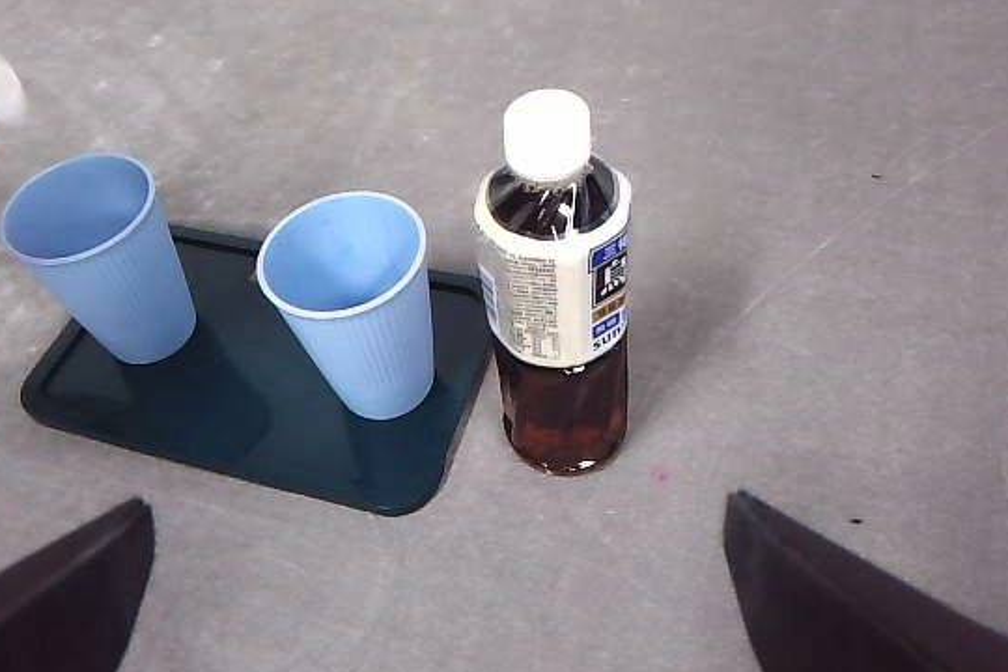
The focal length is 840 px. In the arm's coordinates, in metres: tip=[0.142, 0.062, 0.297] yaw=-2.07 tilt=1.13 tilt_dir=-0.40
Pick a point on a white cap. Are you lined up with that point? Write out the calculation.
White cap: pixel (546, 122)
Where the gripper would land if it went straight down: below the picture
Offset right in the picture ≈ 0.024 m
Offset up in the picture ≈ 0.186 m
Picture right, in the arm's axes = (cos(yaw), sin(yaw)) = (cos(-2.07), sin(-2.07)) = (-0.479, -0.878)
Picture up, in the arm's axes = (-sin(yaw), cos(yaw)) = (0.878, -0.479)
Move = offset right · picture right + offset up · picture up = 0.024 · (-0.479, -0.878) + 0.186 · (0.878, -0.479) = (0.152, -0.110) m
Target = tip + move = (0.142, 0.062) + (0.152, -0.110) = (0.294, -0.048) m
Distance to move = √(0.152² + (-0.110)²) = 0.188 m
Lined up (within 0.02 m)? 0.188 ≥ 0.02, so no
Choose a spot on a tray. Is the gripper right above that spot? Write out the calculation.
Tray: pixel (239, 406)
Where the gripper would land if it went straight down: below the picture
Offset right in the picture ≈ -0.165 m
Offset up in the picture ≈ 0.227 m
Picture right, in the arm's axes = (cos(yaw), sin(yaw)) = (cos(-2.07), sin(-2.07)) = (-0.479, -0.878)
Picture up, in the arm's axes = (-sin(yaw), cos(yaw)) = (0.878, -0.479)
Move = offset right · picture right + offset up · picture up = -0.165 · (-0.479, -0.878) + 0.227 · (0.878, -0.479) = (0.278, 0.036) m
Target = tip + move = (0.142, 0.062) + (0.278, 0.036) = (0.420, 0.098) m
Distance to move = √(0.278² + 0.036²) = 0.280 m
Lined up (within 0.02 m)? 0.280 ≥ 0.02, so no
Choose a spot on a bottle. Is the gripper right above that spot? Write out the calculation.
Bottle: pixel (555, 210)
Where the gripper would land if it went straight down: below the picture
Offset right in the picture ≈ 0.023 m
Offset up in the picture ≈ 0.174 m
Picture right, in the arm's axes = (cos(yaw), sin(yaw)) = (cos(-2.07), sin(-2.07)) = (-0.479, -0.878)
Picture up, in the arm's axes = (-sin(yaw), cos(yaw)) = (0.878, -0.479)
Move = offset right · picture right + offset up · picture up = 0.023 · (-0.479, -0.878) + 0.174 · (0.878, -0.479) = (0.142, -0.104) m
Target = tip + move = (0.142, 0.062) + (0.142, -0.104) = (0.284, -0.042) m
Distance to move = √(0.142² + (-0.104)²) = 0.176 m
Lined up (within 0.02 m)? 0.176 ≥ 0.02, so no
